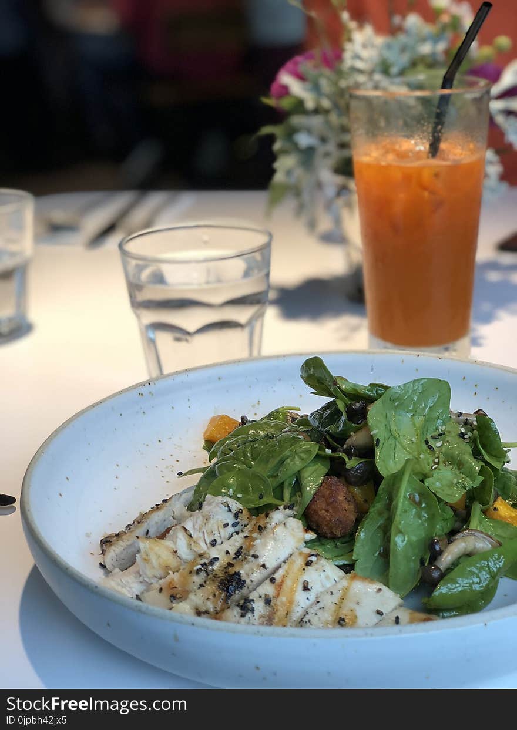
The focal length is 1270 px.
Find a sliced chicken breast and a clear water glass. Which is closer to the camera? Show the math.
Sliced chicken breast: pixel (231, 567), depth: about 48.7 cm
Clear water glass: pixel (198, 293), depth: about 68.8 cm
Comparison: 48.7 < 68.8
Closer: sliced chicken breast
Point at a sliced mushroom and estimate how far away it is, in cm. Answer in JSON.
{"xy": [457, 552], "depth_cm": 48.8}
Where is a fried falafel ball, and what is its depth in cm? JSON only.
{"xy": [331, 508], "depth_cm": 51.1}
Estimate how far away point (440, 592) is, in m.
0.47
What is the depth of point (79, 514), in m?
0.53
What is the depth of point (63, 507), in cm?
52.7
